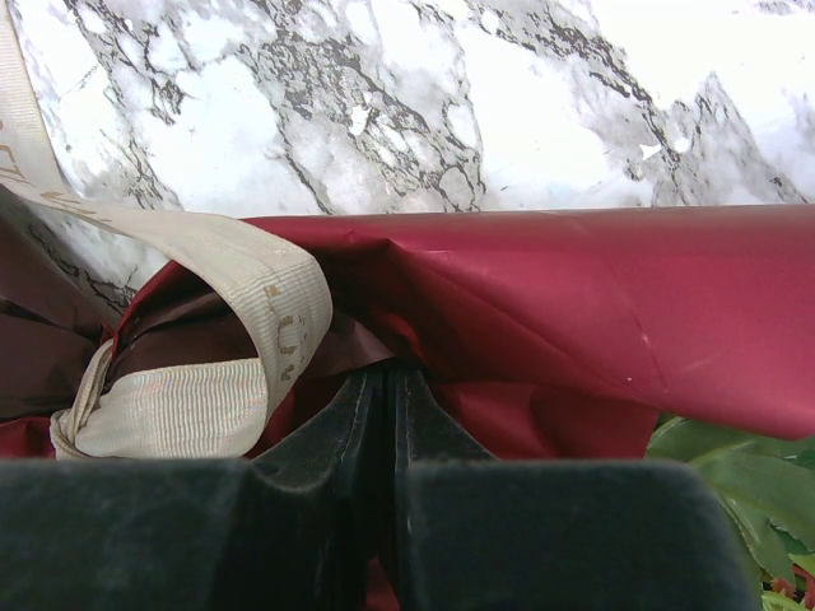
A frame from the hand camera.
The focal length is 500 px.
The knot lies roughly 3.3 in from the fingertips.
